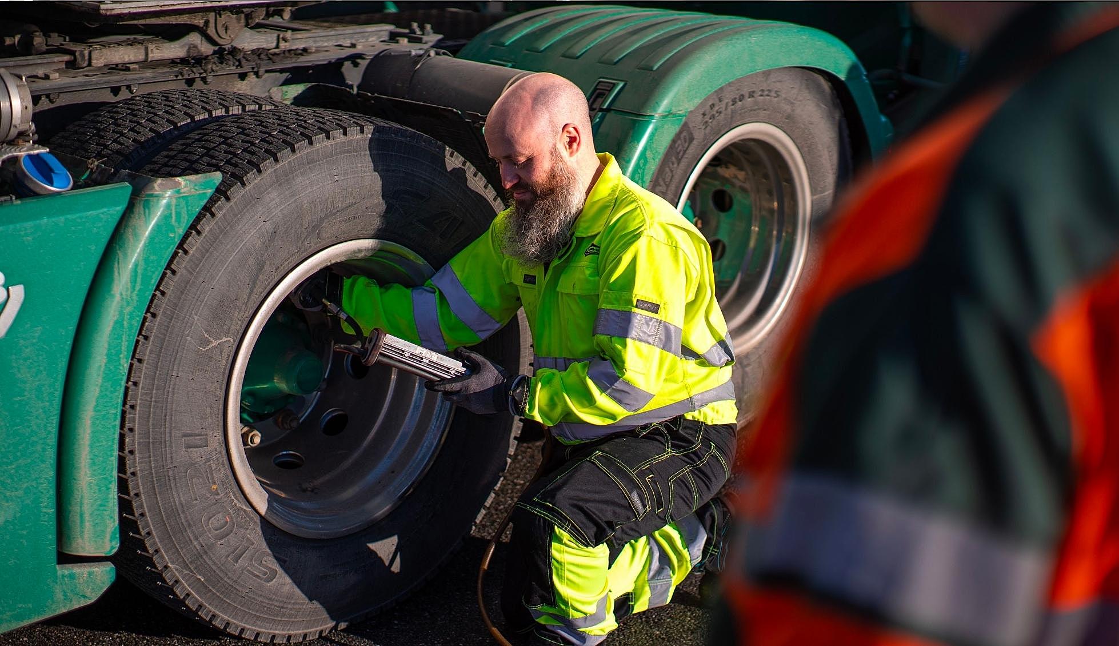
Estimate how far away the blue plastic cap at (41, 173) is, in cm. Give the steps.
Endpoints: (15, 172), (70, 172)
Physical size ≈ 11.4 cm
Size in the image = 70 - 15 = 55 px
Focal length ≈ 1020 px
Depth = focal length * physical size / size in the image = 1020 * 11.4 / 55 = 211.4 cm
